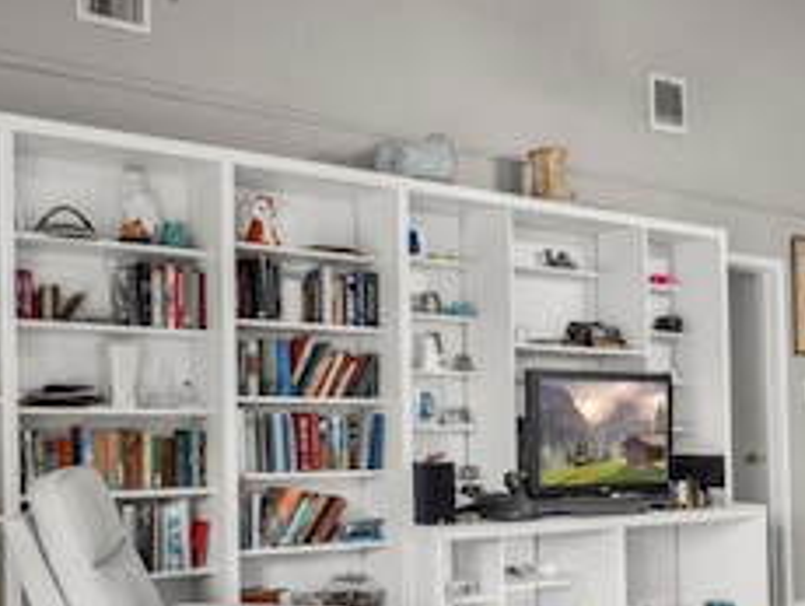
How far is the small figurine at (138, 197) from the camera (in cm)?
356.6
